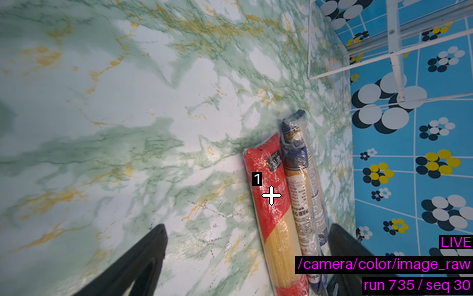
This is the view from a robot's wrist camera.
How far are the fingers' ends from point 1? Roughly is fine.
14 cm
